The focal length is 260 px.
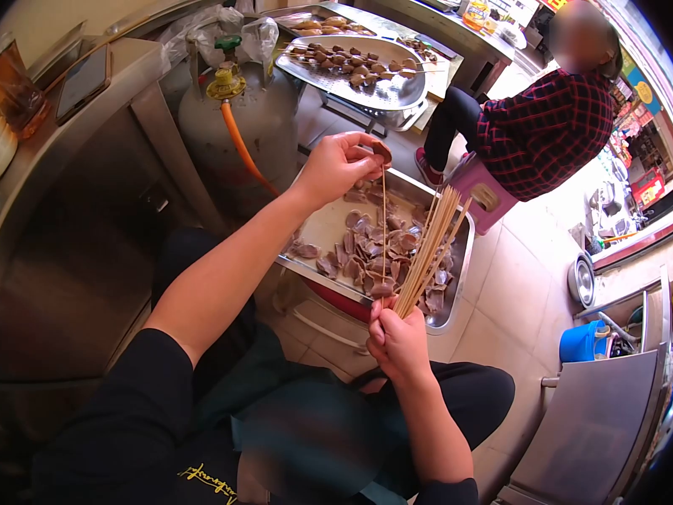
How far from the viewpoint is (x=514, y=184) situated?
0.662 metres

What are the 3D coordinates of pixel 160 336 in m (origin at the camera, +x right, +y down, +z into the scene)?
(-0.198, 0.097, 0.232)

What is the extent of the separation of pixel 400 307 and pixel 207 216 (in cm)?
49.9

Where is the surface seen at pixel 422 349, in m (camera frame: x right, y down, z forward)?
(0.114, 0.127, 0.309)

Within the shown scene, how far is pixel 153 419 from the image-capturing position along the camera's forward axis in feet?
0.507

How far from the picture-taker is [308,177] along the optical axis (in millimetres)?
312

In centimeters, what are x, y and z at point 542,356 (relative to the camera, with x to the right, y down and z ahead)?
(113.8, 56.5, 99.1)

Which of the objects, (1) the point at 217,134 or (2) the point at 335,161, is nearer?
(2) the point at 335,161

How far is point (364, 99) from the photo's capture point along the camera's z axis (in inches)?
19.40

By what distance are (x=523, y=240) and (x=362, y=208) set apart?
129.6 centimetres

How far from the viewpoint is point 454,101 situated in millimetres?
787

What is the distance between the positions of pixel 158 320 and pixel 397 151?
1.206m

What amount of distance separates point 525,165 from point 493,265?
0.638 metres

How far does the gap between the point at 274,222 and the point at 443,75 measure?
2.305 ft

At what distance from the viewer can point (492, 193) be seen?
841 millimetres

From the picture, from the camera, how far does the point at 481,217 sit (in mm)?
927

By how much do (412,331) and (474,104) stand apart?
83.2cm

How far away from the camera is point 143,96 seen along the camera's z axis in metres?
0.230

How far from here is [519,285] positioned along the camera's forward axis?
3.632ft
